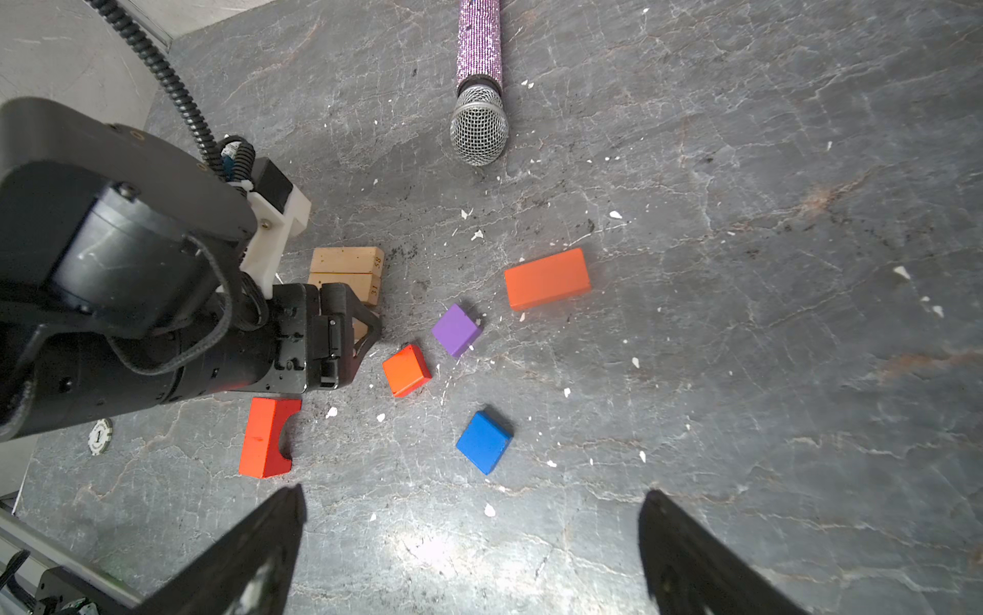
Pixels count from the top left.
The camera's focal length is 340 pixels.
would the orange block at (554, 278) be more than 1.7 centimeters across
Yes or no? Yes.
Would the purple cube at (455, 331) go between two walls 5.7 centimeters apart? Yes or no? Yes.
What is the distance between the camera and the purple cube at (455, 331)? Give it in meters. Approximately 0.27 meters.
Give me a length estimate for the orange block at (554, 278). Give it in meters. Approximately 0.06 meters.
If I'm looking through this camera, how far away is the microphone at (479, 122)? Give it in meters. Approximately 0.27 meters.
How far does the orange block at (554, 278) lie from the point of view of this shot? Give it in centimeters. Approximately 25 centimeters.
